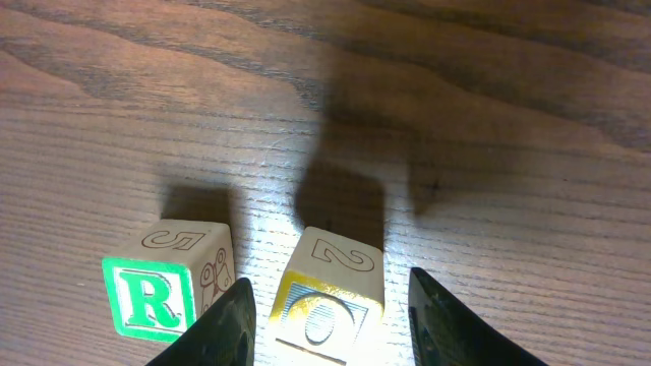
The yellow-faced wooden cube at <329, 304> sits 0.3 centimeters from the gripper's fingertips.
